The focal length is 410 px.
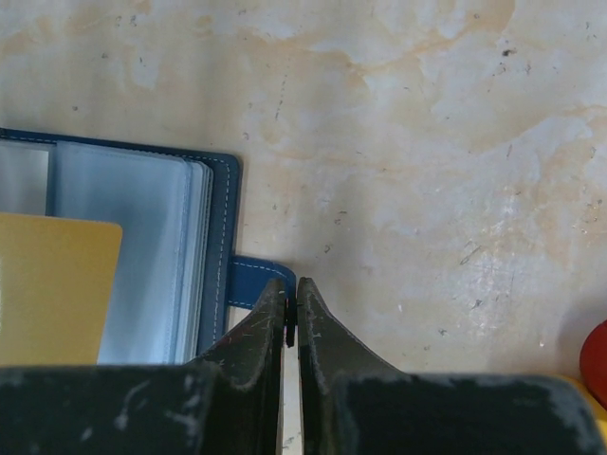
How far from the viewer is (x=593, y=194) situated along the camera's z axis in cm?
14.4

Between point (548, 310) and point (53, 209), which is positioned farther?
point (53, 209)

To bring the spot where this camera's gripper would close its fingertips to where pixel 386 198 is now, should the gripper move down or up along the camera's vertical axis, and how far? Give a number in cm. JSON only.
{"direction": "up", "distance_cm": 3.3}

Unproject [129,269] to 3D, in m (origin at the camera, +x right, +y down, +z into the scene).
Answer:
(-0.071, 0.017, 0.168)

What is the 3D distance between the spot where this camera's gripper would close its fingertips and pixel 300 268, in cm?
1.9

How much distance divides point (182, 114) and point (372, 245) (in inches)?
3.68

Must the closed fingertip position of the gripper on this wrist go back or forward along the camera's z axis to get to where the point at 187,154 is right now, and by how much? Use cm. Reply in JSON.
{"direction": "forward", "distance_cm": 2.0}

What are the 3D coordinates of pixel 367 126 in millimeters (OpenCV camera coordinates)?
(24, -38, 155)

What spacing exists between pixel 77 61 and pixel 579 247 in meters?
0.21

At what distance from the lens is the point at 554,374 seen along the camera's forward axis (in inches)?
6.02

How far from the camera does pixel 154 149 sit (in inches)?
6.76

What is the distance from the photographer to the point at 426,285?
0.519 ft

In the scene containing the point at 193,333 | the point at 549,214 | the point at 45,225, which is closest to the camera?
the point at 45,225

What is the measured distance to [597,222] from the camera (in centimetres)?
14.4

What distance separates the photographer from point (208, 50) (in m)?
0.16

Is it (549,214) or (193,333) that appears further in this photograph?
(193,333)

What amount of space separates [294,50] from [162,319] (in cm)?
11.9

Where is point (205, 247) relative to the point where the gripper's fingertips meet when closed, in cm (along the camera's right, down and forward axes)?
(-3.6, -1.3, 1.7)

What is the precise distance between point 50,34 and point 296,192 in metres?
0.13

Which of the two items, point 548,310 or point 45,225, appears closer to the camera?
point 45,225

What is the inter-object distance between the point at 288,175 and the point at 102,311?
8.2cm

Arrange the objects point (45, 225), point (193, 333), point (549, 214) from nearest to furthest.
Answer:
point (45, 225) < point (549, 214) < point (193, 333)

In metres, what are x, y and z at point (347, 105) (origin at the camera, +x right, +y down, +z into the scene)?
(0.017, -0.046, 0.156)

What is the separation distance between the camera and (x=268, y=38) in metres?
0.16

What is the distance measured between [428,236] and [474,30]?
0.07 m

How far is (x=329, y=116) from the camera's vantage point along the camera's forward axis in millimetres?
157

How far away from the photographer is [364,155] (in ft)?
0.51
